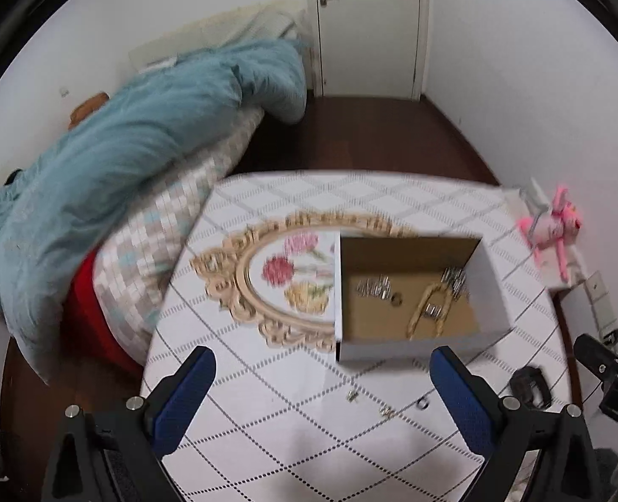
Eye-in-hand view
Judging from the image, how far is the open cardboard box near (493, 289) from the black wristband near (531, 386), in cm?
13.5
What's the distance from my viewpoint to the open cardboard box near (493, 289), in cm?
22.6
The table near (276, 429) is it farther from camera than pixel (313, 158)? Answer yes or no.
No.
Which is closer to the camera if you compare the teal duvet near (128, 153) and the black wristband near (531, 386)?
black wristband
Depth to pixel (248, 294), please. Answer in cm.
31.4
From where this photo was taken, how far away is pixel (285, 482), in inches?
6.9
